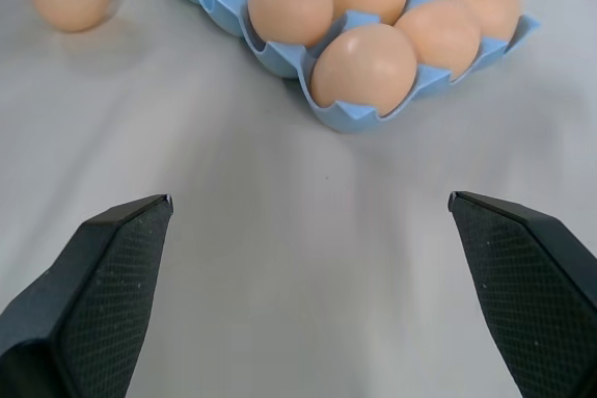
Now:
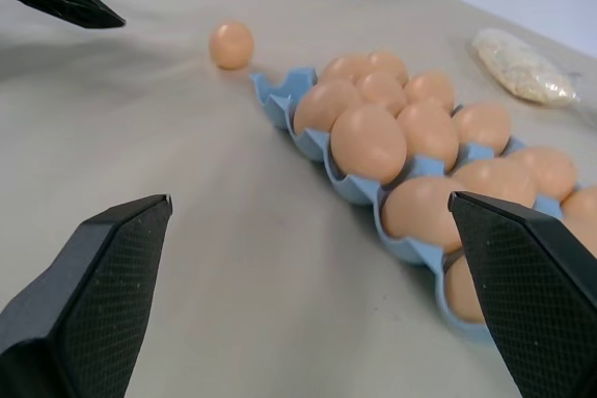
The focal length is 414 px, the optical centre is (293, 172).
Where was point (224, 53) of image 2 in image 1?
out of view
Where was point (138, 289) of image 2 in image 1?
on the gripper
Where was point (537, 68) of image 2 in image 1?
out of view
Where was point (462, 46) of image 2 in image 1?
out of view
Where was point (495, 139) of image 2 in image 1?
out of view
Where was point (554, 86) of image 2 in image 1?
out of view
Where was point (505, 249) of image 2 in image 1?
on the gripper
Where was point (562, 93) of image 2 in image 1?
out of view
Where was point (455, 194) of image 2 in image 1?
on the gripper
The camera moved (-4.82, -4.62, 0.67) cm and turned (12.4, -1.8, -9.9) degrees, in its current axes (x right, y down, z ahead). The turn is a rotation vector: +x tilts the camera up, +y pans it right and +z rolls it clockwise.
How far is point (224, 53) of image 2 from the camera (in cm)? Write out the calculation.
Same point in image 1: out of view, so can't triangulate
Depth by eye ≈ 35.7 cm
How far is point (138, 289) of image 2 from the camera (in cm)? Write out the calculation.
Same point in image 1: it moves with the camera, so can't triangulate
Depth by eye ≈ 8.1 cm
